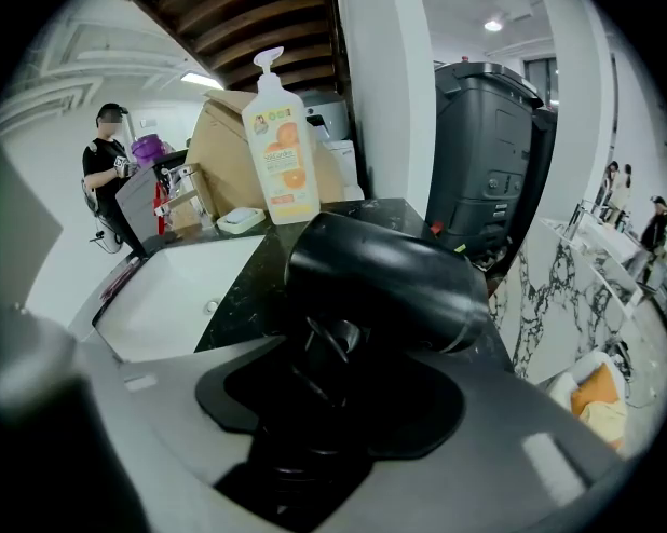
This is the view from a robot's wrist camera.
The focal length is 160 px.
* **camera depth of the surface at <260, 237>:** 0.30 m
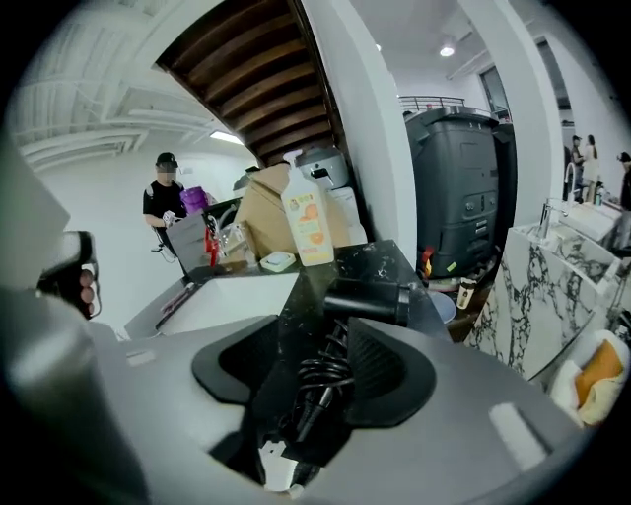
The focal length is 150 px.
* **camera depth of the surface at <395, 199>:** 0.61 m
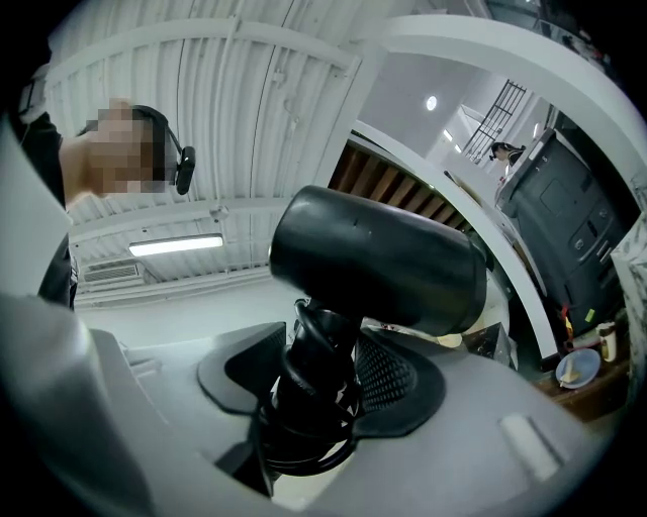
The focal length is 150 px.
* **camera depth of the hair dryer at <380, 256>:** 0.07 m
